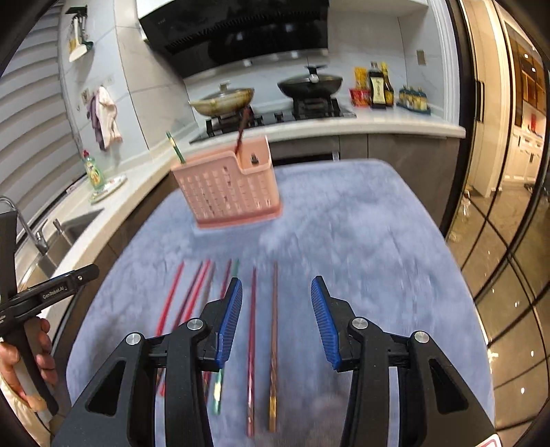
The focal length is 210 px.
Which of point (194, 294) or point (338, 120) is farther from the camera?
point (338, 120)

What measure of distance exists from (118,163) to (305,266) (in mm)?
1083

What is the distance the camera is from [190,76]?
3.239 ft

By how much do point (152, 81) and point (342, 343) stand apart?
123.4 cm

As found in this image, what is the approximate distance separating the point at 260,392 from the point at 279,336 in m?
0.074

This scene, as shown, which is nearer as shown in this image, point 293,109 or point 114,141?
point 114,141

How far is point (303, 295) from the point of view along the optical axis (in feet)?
0.881

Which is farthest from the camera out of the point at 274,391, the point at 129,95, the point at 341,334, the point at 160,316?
the point at 129,95

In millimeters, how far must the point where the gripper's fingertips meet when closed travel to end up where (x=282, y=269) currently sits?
182

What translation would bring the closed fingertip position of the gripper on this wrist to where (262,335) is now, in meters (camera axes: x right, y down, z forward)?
(-0.018, 0.090, 0.106)

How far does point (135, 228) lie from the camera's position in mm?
572

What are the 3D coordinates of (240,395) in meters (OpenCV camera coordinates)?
(-0.039, 0.180, 0.180)

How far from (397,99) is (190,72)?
1.319 meters

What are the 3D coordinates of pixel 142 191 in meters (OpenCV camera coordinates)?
(-0.445, -0.131, 0.601)

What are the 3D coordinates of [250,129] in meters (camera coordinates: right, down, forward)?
(-0.108, -0.429, 0.823)

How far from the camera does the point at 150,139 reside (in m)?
0.805

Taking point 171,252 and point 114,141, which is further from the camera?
point 114,141

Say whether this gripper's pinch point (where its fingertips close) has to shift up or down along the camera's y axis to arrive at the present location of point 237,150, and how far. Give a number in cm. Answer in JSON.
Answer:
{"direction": "up", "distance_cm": 18.9}

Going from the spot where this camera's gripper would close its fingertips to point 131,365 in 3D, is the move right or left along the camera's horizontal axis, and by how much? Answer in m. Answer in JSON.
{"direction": "left", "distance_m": 0.051}

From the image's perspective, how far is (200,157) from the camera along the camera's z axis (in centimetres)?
39.6

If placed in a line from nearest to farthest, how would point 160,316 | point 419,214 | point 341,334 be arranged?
point 341,334
point 160,316
point 419,214

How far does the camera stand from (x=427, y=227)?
307 millimetres

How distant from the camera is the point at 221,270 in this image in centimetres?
33.4

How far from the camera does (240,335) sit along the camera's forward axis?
0.793 ft

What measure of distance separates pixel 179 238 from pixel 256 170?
22.6 cm

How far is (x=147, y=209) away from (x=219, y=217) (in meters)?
0.393

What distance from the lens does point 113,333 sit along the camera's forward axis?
25.8 cm
